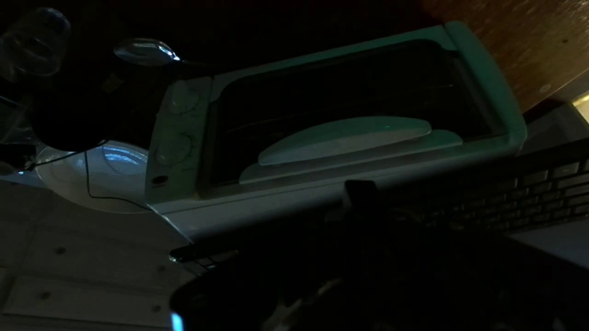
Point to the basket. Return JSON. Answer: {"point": null}
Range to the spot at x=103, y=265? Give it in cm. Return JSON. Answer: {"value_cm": 151.9}
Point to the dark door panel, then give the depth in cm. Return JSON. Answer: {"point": [340, 99], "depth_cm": 36.5}
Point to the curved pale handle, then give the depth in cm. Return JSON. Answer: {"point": [345, 140], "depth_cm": 27.0}
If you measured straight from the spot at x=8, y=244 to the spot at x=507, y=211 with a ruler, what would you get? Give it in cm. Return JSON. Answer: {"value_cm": 168.4}
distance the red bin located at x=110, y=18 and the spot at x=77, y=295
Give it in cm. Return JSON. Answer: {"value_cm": null}
